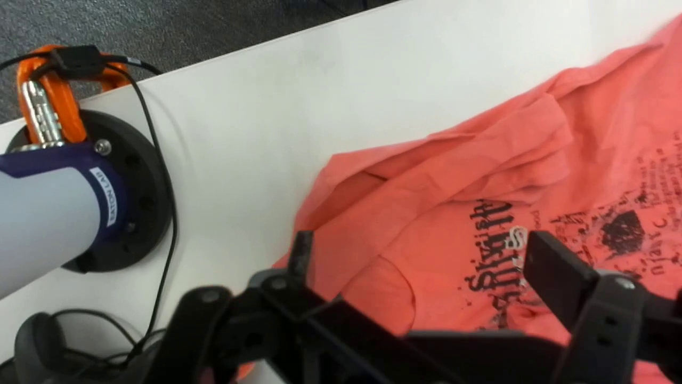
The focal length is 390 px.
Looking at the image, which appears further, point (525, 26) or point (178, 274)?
point (178, 274)

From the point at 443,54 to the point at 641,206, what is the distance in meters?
0.24

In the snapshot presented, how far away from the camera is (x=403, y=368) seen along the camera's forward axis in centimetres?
7.4

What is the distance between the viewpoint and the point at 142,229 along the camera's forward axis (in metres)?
0.37

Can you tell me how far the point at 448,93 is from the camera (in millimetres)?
361

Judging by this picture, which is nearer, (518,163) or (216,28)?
(518,163)

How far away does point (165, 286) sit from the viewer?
40.3 cm

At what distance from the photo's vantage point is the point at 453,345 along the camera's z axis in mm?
92

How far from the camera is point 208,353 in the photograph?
8.8cm

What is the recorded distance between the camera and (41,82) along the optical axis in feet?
1.07

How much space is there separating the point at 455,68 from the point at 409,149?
0.09 m

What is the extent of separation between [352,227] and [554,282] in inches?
9.29

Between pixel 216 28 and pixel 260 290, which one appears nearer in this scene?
pixel 260 290

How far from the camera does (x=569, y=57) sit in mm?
352

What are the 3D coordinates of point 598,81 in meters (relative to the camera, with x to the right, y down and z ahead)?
(0.223, -0.098, 0.343)

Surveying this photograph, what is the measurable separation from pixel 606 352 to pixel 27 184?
12.85 inches

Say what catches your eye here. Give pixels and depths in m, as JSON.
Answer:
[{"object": "sweatshirt", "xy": [442, 272], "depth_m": 0.386}]

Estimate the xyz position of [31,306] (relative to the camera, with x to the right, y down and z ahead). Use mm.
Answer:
(-325, 119, 409)
